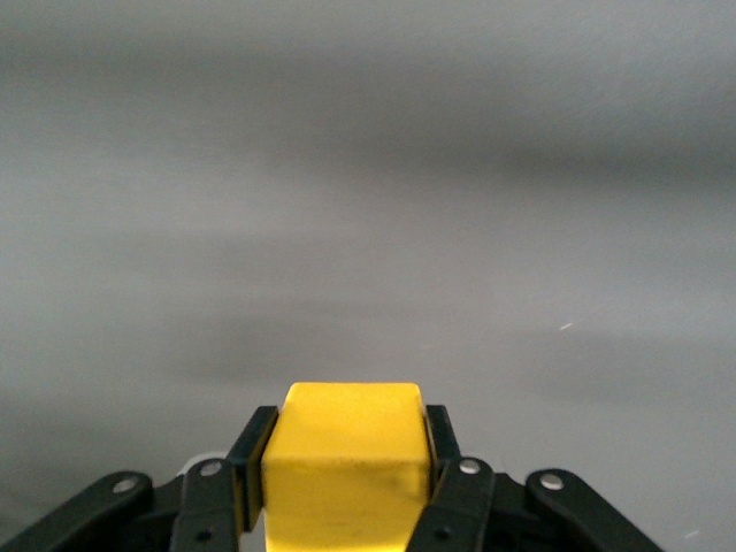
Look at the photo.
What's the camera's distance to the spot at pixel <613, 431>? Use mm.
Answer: About 388 mm.
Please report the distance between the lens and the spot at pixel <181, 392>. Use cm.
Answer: About 41.7 cm.
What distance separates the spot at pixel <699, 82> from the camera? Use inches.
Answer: About 12.8 in.
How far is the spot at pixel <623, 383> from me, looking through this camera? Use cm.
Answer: About 37.8 cm.
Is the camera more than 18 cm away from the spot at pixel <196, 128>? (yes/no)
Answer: Yes.
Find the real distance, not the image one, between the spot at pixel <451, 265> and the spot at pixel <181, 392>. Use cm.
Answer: About 27.7 cm.
